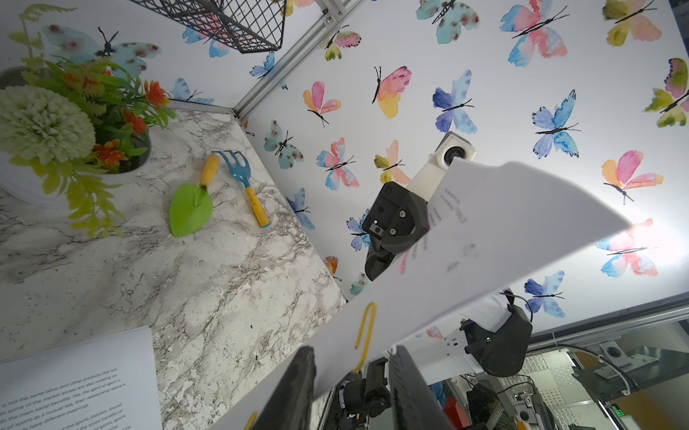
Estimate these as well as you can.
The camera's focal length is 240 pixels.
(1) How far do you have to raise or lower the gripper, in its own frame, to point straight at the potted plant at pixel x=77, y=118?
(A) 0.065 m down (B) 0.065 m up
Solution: B
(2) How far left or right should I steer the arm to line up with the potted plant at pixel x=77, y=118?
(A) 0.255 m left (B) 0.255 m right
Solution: A
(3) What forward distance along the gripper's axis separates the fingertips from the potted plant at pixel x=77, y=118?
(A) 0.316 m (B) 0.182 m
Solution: B
